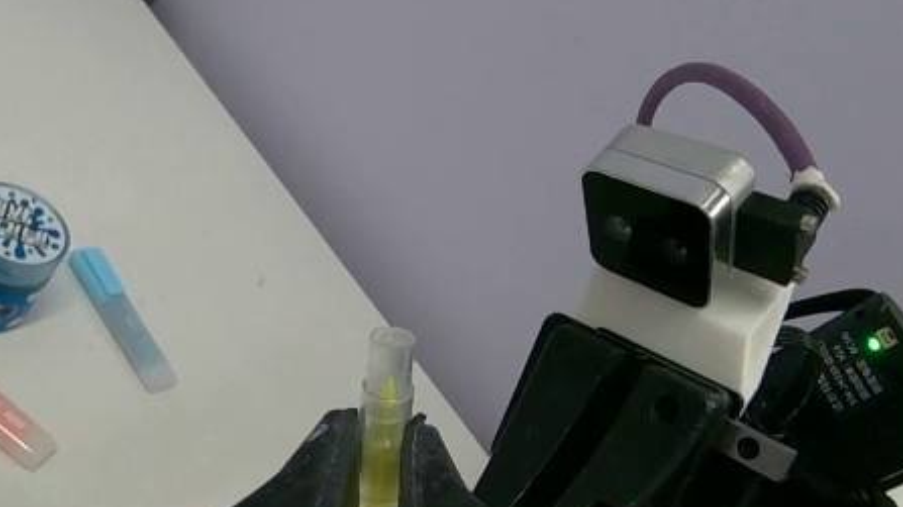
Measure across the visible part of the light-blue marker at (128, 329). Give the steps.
Real size ~ 11.4 cm
Opposite edges: (80, 249), (164, 388)
Size in pixels = sqrt((164 - 80)**2 + (388 - 249)**2) = 162 px
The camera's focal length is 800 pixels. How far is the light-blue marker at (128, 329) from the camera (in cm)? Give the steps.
Depth = focal length * real size / size in pixels = 800 * 11.4 / 162 = 56.3 cm
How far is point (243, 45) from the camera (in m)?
0.83
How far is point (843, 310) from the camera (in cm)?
28.5
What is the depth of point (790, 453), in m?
0.21
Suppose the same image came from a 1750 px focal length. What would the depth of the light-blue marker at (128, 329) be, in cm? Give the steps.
Depth = focal length * real size / size in pixels = 1750 * 11.4 / 162 = 123.1 cm
